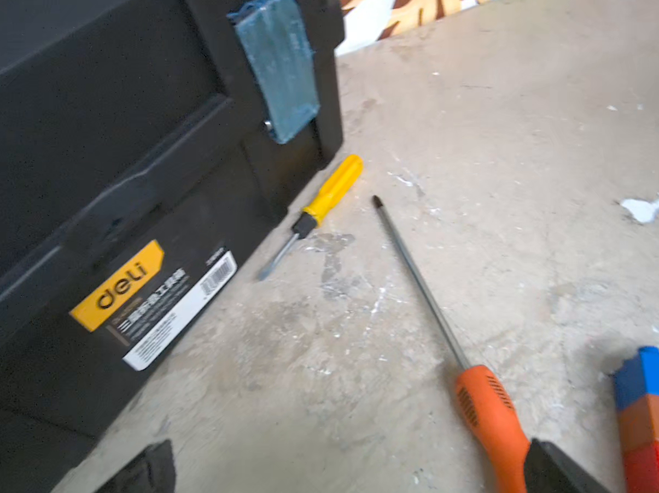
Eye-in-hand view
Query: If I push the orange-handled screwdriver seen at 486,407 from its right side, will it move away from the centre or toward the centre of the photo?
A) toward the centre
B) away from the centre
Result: A
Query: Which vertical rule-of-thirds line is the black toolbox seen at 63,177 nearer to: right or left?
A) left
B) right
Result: A
